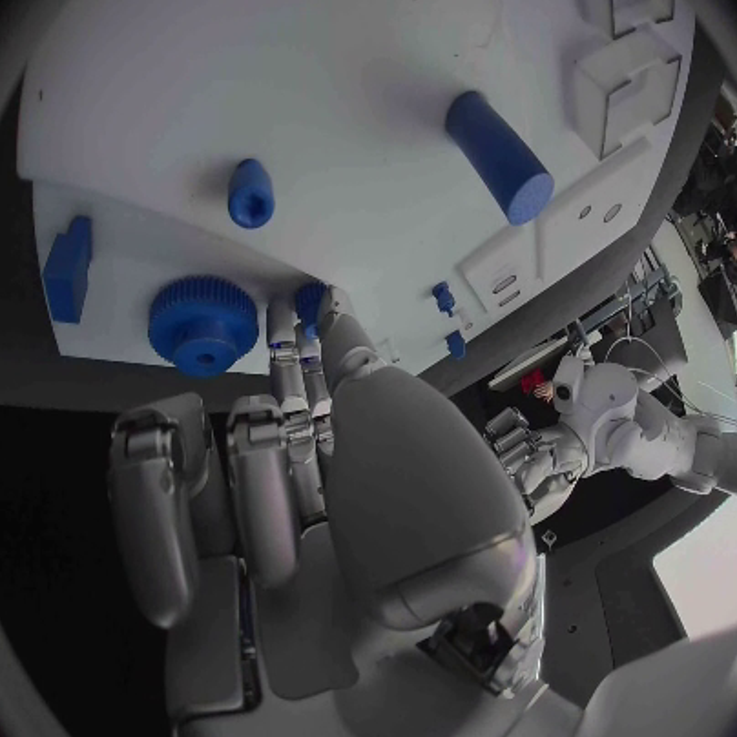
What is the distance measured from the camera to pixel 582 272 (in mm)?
263

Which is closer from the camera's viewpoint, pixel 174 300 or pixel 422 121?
pixel 422 121

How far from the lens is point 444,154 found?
7.6 cm

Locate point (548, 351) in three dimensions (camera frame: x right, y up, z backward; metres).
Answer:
(1.214, 0.098, -1.392)

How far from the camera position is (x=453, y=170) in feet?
0.28

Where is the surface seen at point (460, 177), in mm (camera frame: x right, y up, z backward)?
(39, 65, -88)

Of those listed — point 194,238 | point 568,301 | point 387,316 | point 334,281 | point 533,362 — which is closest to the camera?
point 194,238

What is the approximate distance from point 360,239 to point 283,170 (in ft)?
0.15

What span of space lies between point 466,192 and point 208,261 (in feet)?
0.39

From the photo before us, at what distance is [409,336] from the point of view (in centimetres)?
24.0

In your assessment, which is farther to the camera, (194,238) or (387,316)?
(387,316)

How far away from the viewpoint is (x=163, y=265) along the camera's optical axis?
0.08 m

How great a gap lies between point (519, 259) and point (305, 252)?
166 millimetres

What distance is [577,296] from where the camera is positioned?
1.130ft

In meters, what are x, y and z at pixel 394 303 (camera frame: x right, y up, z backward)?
(0.019, 0.038, -0.177)

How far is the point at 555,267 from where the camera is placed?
0.654 ft

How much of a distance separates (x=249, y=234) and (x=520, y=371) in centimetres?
183.8

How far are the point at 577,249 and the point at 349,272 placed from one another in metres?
0.23

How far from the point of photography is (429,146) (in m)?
0.07

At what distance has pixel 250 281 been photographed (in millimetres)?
114

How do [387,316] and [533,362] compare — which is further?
[533,362]

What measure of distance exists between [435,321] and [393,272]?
0.10 m

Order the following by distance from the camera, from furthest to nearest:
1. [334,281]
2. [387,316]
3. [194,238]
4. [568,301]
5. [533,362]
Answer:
[533,362], [568,301], [387,316], [334,281], [194,238]
